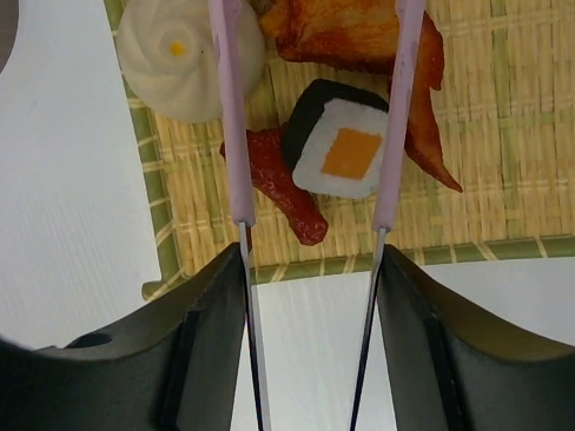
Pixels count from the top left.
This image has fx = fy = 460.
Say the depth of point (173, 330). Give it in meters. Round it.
0.08 meters

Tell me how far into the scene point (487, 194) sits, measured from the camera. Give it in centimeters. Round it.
20 centimeters

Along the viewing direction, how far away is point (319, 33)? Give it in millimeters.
178 millimeters

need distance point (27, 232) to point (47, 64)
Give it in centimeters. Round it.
9 centimeters

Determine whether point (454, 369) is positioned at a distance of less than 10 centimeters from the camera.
Yes

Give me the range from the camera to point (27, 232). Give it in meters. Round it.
0.25 meters

